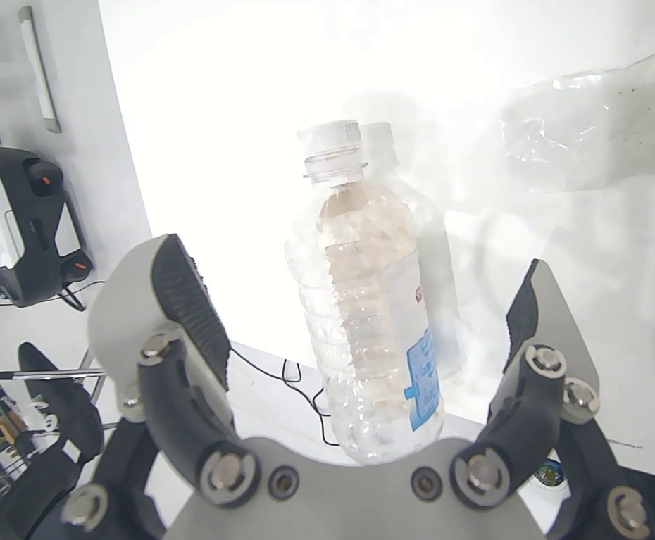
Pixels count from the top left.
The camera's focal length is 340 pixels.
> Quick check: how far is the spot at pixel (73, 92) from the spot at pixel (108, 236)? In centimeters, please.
Estimated: 58.2 centimeters.
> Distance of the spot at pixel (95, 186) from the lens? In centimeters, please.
That's 142.4 centimeters.
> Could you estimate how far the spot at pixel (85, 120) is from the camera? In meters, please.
Close to 1.286 meters.
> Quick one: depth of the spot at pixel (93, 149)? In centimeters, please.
133.3 centimeters from the camera.
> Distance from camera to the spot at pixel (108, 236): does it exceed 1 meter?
Yes
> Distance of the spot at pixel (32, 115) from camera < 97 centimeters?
No
